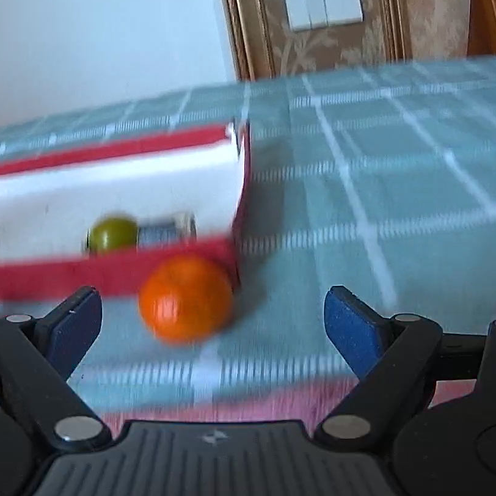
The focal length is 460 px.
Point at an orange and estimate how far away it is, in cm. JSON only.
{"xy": [186, 297], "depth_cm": 20.1}
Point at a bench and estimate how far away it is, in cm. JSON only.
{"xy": [432, 193], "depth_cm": 29.7}
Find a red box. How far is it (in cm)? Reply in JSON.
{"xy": [72, 267], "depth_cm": 24.2}
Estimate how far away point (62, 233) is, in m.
0.342
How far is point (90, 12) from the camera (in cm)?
91.9
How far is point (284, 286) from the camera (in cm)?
24.1
